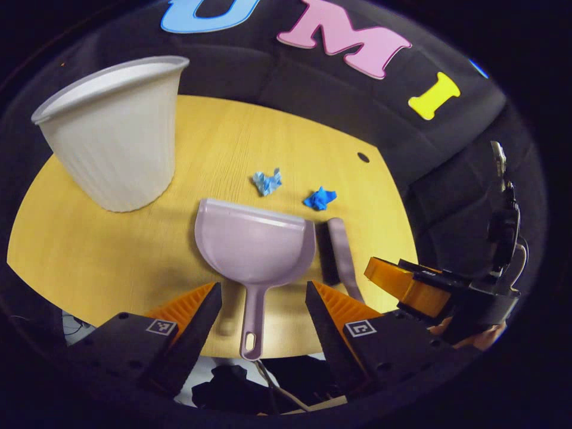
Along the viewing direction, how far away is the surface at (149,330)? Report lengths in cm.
About 5.2 cm.
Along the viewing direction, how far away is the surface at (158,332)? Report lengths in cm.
About 5.3 cm.
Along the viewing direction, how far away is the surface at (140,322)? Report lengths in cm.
About 5.6 cm.
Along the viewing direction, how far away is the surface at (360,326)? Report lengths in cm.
About 7.1 cm.
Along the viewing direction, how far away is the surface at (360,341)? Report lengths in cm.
About 5.9 cm.
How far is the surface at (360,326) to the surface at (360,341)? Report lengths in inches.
About 0.5 in.
